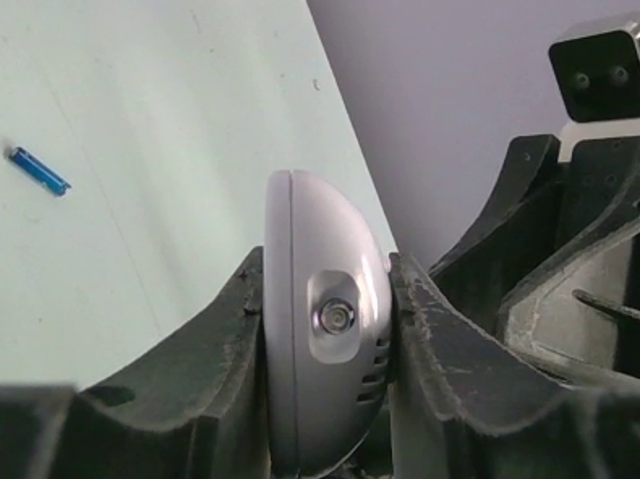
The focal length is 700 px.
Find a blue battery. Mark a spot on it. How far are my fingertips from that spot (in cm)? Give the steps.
Where the fingertips would meet: pixel (338, 266), depth ~ 14.9 cm
Blue battery: pixel (18, 156), depth ~ 44.9 cm
Ahead = object depth - fingertip depth = 44.9 - 14.9 = 30.0 cm
Right of the fingertips ~ -21.0 cm
Down from the fingertips ~ -3.3 cm
Distance = sqrt(ahead**2 + right**2 + down**2) = sqrt(30.0**2 + (-21.0)**2 + (-3.3)**2) = 36.8 cm
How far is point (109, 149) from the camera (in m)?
0.523
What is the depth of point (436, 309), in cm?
10.7
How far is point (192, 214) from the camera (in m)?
0.582
